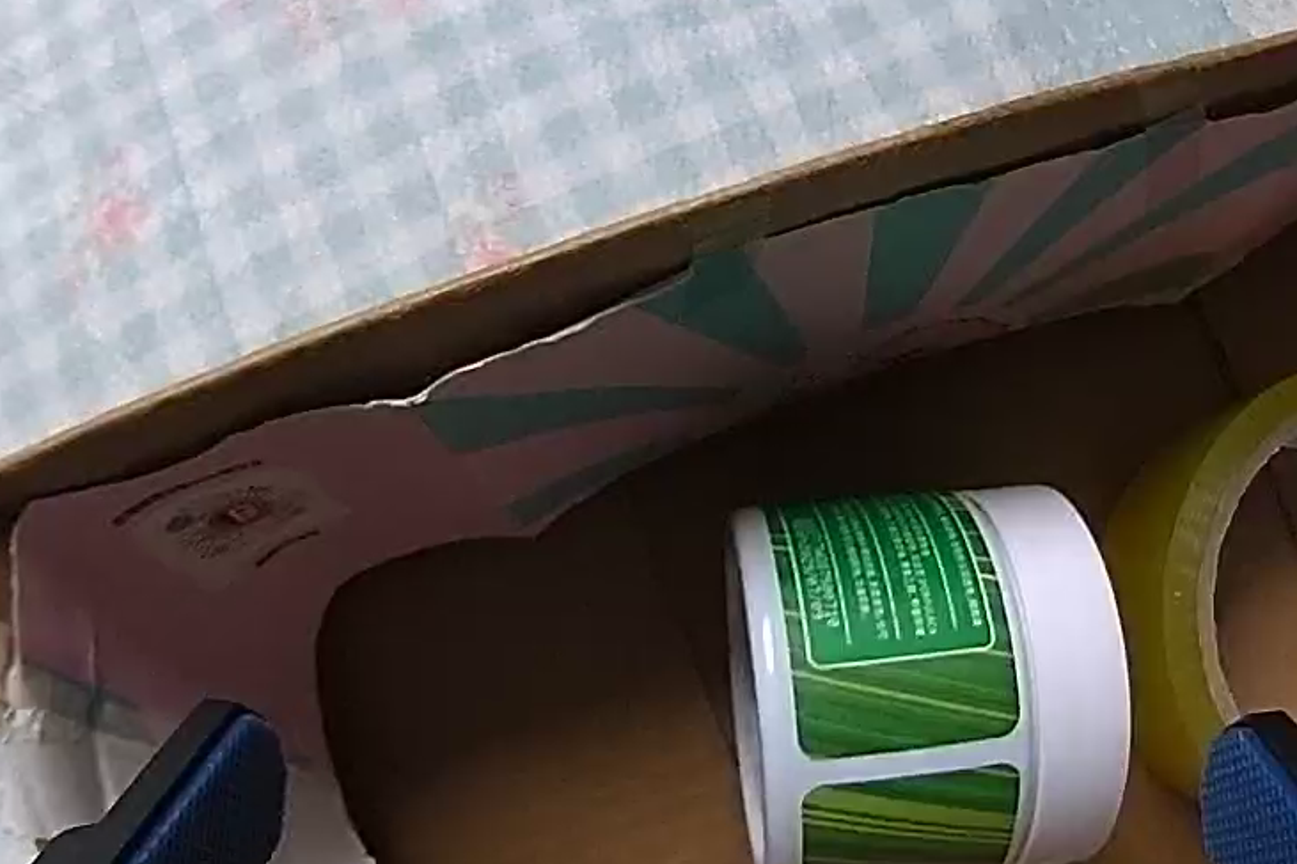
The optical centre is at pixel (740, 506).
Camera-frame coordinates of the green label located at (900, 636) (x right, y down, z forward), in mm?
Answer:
(23, 32, 158)
